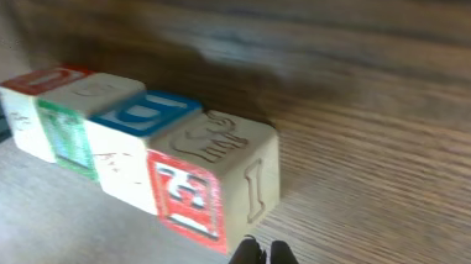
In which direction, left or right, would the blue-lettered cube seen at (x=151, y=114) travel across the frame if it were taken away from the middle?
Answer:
Left.
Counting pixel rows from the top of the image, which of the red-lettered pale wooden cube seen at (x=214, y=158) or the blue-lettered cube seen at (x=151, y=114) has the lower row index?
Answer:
The blue-lettered cube.
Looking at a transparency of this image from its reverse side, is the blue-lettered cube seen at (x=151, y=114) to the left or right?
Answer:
Right.
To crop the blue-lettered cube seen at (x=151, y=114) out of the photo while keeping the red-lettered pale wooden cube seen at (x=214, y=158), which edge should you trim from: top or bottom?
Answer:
Top.
